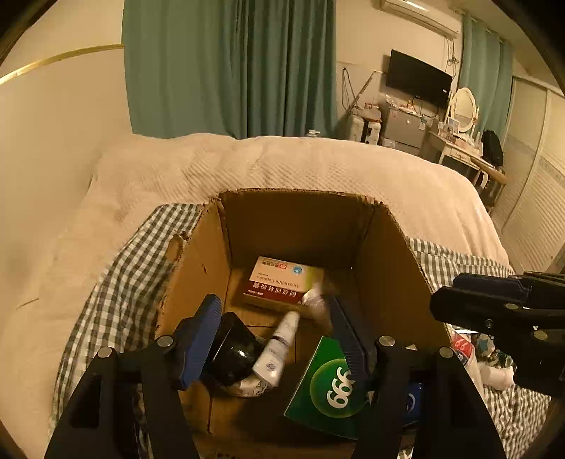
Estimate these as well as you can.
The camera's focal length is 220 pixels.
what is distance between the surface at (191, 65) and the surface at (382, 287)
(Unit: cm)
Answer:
156.3 cm
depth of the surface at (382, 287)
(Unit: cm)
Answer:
25.2 cm
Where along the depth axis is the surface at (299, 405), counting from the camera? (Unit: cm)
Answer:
14.5 cm
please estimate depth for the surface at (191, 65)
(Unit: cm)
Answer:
103.8 cm
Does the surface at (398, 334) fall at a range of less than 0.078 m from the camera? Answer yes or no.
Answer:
No
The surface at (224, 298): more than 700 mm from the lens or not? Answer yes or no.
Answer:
No
